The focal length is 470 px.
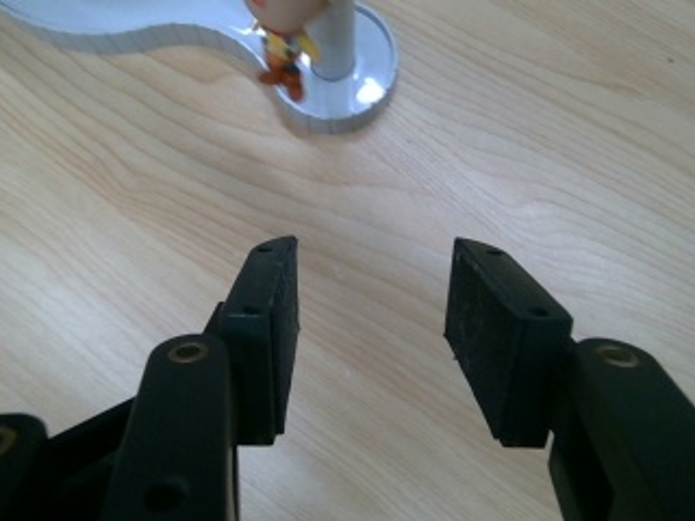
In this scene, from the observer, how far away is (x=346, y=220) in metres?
0.213

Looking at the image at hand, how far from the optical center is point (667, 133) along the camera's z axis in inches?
8.68

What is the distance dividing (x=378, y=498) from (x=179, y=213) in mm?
151

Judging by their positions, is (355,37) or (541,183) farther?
(541,183)

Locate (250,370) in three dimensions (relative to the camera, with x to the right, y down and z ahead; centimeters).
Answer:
(-1.6, 1.8, 7.6)

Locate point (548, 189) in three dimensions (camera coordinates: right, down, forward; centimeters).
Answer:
(9.1, -3.2, 21.6)

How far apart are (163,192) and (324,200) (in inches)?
2.91

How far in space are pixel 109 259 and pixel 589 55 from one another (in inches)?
9.57

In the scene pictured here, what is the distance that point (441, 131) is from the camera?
219mm

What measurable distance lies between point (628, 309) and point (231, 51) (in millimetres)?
215

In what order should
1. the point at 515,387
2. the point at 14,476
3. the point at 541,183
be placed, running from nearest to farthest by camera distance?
the point at 14,476 < the point at 515,387 < the point at 541,183

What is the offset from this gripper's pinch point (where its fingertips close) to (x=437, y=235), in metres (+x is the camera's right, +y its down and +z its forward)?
(0.034, -0.018, 0.100)

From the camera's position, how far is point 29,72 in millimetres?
222

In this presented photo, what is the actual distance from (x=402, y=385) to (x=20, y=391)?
0.547 feet

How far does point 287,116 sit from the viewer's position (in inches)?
8.65

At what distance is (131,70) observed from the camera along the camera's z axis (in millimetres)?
222

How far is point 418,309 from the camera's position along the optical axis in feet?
0.683

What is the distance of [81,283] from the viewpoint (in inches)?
8.20

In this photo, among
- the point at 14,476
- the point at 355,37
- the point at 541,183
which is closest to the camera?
the point at 14,476

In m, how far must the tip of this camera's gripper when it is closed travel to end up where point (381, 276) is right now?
0.098

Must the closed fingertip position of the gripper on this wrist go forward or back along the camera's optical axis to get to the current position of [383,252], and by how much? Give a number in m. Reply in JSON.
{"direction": "forward", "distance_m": 0.099}

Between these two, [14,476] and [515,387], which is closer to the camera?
[14,476]

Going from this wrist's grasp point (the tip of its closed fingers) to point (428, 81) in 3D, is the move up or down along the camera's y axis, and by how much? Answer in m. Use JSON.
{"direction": "up", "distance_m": 0.091}

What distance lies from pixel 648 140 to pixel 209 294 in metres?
0.212

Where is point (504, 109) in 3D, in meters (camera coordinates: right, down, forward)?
(0.073, -0.070, 0.221)

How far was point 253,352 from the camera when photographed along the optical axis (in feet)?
0.247

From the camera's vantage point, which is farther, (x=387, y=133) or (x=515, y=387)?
(x=387, y=133)
